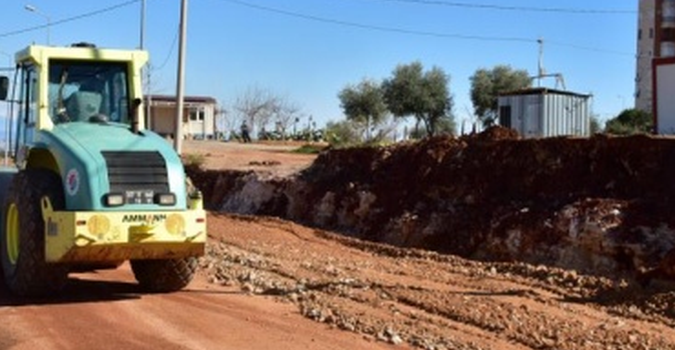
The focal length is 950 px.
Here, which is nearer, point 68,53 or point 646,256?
point 68,53

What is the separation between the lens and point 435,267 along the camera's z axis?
1533 centimetres

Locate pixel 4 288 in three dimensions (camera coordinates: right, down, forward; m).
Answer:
(-4.06, 1.39, 11.40)

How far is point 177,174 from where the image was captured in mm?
10207

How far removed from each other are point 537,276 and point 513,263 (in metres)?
1.86

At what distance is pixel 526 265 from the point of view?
15225mm

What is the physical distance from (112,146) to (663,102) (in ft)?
80.9

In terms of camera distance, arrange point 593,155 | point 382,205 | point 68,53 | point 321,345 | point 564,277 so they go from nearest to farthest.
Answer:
point 321,345, point 68,53, point 564,277, point 593,155, point 382,205

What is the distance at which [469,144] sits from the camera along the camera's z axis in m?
21.6

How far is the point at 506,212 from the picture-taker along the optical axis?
18316 millimetres

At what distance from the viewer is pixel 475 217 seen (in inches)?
744

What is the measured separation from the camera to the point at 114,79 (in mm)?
11451

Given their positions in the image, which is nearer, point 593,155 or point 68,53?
point 68,53

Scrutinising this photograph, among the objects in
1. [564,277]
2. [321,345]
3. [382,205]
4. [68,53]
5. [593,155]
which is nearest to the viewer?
[321,345]

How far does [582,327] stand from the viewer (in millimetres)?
10032

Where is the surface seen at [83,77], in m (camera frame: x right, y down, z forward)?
(-3.11, -1.19, 11.43)

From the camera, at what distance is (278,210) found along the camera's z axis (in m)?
26.5

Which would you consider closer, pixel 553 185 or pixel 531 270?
pixel 531 270

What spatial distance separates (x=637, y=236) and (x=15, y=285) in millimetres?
9663

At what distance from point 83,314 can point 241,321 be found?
1.69 metres

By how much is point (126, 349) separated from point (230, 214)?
57.9 ft

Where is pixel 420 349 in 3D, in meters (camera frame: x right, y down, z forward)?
(0.75, 1.58, 8.77)

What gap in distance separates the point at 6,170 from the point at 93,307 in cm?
314
